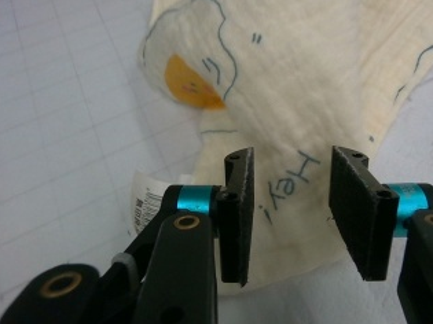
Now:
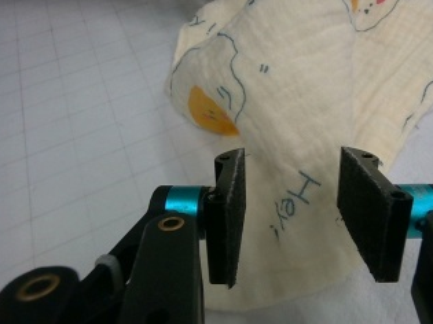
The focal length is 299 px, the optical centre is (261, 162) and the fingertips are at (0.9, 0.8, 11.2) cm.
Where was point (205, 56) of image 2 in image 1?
[186, 21]
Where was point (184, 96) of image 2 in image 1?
[161, 66]
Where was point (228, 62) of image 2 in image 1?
[216, 30]
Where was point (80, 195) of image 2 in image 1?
[46, 180]
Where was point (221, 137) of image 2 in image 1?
[202, 112]
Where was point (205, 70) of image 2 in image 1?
[187, 38]
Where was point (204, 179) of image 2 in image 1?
[181, 159]
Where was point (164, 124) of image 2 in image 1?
[136, 99]
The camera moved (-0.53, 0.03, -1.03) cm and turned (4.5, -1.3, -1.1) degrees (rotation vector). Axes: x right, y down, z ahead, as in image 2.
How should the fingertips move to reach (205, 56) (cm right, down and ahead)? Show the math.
Match in image 1: (186, 21)
Lens distortion: small
Without the rotation = (186, 21) rotated by (-4.5, 1.3, 1.1) degrees = (198, 48)
Disparity in y = 48 - 56 = -8 px, too small to triangulate
Estimated depth ≈ 13.9 cm
Right of the camera = (x - centre x) * depth / focal length = (205 - 261) * 13.9 / 299 = -2.6 cm
Down from the camera = (y - centre y) * depth / focal length = (56 - 162) * 13.9 / 299 = -4.9 cm
Offset = (right, down, depth) - fingertips = (-2.6, -4.9, 13.9) - (0.9, 0.8, 11.2) = (-3.5, -5.7, 2.7) cm
Between the fingers? no
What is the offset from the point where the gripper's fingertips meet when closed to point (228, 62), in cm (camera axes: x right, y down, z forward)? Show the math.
Match in image 1: (216, 30)
Lens distortion: small
Without the rotation = (216, 30) rotated by (-4.5, 1.3, 1.1) degrees = (226, 57)
Disparity in y = 57 - 62 = -5 px, too small to triangulate
Estimated depth ≈ 13.3 cm
Right of the camera = (x - centre x) * depth / focal length = (228 - 261) * 13.3 / 299 = -1.5 cm
Down from the camera = (y - centre y) * depth / focal length = (62 - 162) * 13.3 / 299 = -4.4 cm
Offset = (right, down, depth) - fingertips = (-1.5, -4.4, 13.3) - (0.9, 0.8, 11.2) = (-2.4, -5.2, 2.1) cm
Between the fingers? no
